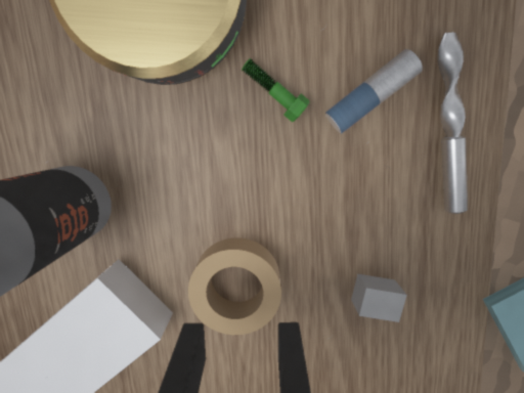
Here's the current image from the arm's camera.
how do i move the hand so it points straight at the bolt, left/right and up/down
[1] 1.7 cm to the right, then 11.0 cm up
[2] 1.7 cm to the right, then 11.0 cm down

1

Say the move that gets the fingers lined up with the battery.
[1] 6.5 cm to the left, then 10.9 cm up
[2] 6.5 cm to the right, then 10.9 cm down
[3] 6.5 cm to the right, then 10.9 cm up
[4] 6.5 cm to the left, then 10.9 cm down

3

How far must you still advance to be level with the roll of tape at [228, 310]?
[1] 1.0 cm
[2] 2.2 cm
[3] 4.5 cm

3

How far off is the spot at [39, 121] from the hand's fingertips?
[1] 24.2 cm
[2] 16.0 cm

2

